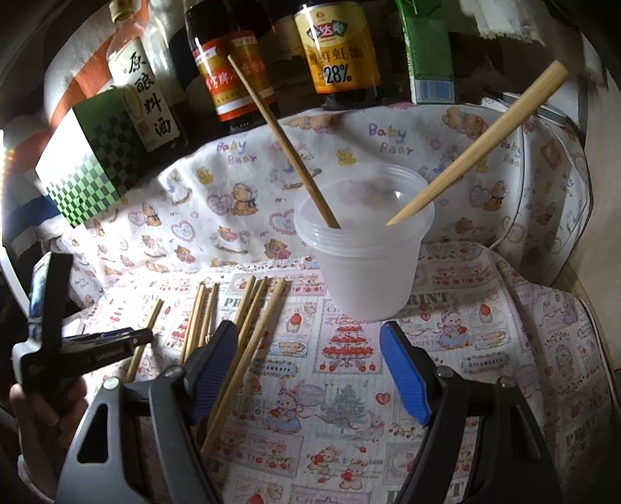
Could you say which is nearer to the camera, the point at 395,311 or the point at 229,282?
the point at 395,311

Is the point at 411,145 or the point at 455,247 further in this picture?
the point at 455,247

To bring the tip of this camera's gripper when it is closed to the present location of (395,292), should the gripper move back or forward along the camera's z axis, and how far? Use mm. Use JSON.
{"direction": "forward", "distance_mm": 37}

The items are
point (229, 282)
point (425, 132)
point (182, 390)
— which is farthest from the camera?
point (229, 282)

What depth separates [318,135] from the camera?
0.560 feet

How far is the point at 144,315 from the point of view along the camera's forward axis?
0.265 metres

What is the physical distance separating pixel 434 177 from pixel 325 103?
0.116m

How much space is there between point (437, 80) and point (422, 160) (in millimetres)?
77

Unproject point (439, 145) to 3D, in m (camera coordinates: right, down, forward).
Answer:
(0.108, -0.097, 0.159)

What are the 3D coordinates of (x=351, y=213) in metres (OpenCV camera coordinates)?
(0.039, -0.044, 0.212)

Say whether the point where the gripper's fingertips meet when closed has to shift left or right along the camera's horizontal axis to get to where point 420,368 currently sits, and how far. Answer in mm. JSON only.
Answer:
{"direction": "right", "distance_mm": 39}

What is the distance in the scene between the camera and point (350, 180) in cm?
19.5

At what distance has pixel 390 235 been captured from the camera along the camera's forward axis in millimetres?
120

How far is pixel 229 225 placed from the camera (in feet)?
0.800

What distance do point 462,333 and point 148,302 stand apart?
14.78 inches

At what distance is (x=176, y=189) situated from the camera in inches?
8.51

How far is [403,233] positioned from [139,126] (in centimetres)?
28.4

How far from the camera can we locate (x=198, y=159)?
0.191 m

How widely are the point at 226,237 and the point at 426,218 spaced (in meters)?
0.210

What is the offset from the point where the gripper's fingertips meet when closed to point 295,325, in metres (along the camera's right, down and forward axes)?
(-0.013, 0.021, 0.080)

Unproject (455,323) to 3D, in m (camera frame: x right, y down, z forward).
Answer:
(0.124, 0.052, 0.168)

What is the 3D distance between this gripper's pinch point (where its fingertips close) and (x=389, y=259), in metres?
0.059

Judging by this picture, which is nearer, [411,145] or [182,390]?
[182,390]

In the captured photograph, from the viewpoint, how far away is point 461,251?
0.719 ft

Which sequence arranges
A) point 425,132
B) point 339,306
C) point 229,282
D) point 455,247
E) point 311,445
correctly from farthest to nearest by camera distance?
point 229,282
point 455,247
point 339,306
point 425,132
point 311,445

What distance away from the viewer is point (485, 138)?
2.54 inches

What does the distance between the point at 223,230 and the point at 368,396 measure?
8.55 inches
